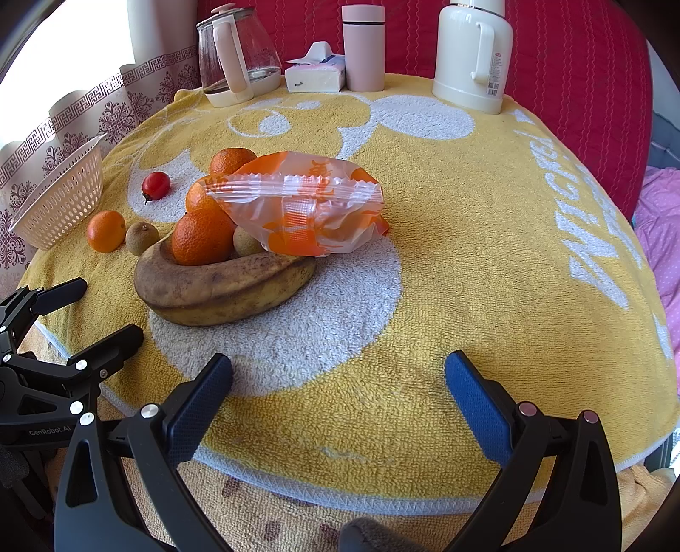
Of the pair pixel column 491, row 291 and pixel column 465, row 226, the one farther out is pixel column 465, row 226.
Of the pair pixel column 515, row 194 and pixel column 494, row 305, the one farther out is pixel column 515, row 194.
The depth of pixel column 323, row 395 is 10 cm.
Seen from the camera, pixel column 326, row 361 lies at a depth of 11 cm.
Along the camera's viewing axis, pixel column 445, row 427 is 9 cm out.
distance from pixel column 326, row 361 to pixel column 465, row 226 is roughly 12 cm
